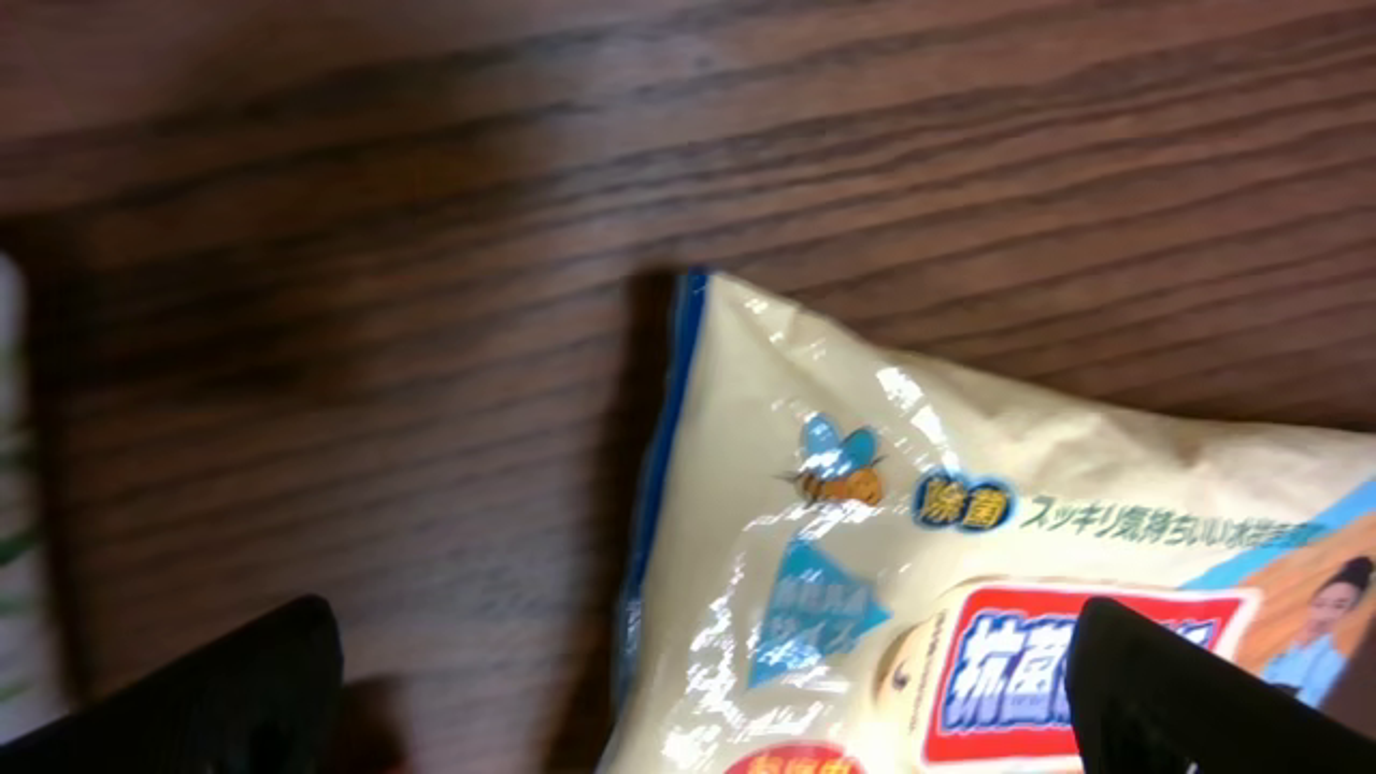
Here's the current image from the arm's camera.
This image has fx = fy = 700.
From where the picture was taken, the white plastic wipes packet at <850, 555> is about 12.7 cm away.
